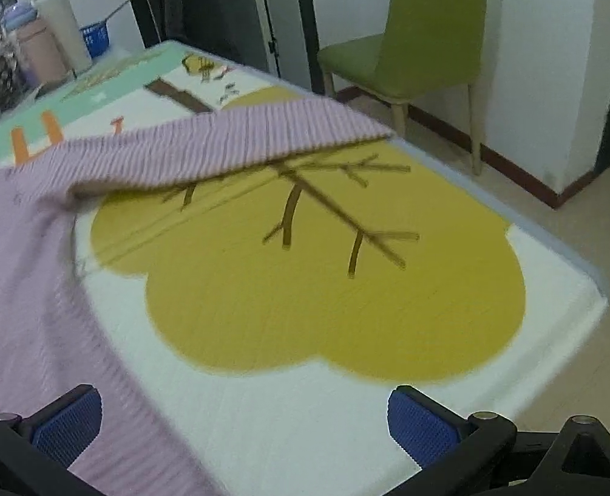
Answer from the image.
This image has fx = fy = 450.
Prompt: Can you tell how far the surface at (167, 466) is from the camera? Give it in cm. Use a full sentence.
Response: From where the picture was taken, the surface at (167, 466) is about 22.4 centimeters away.

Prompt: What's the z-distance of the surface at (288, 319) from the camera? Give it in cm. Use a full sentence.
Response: The range from the camera to the surface at (288, 319) is 30.0 centimeters.

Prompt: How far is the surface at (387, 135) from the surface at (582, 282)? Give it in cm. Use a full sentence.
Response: Going straight from the surface at (387, 135) to the surface at (582, 282) covers 24.4 centimeters.

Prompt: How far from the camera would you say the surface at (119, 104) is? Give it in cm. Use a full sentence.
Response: The estimated depth of the surface at (119, 104) from the camera is 65.0 centimeters.

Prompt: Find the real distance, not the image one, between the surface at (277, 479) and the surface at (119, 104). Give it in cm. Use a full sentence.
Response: The distance from the surface at (277, 479) to the surface at (119, 104) is 62.1 centimeters.

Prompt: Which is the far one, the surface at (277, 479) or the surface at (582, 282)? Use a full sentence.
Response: As for the surface at (277, 479) and the surface at (582, 282), the farther away is the surface at (582, 282).

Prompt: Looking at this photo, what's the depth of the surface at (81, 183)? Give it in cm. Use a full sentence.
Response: From the look of it, the surface at (81, 183) is 41.0 centimeters from the camera.

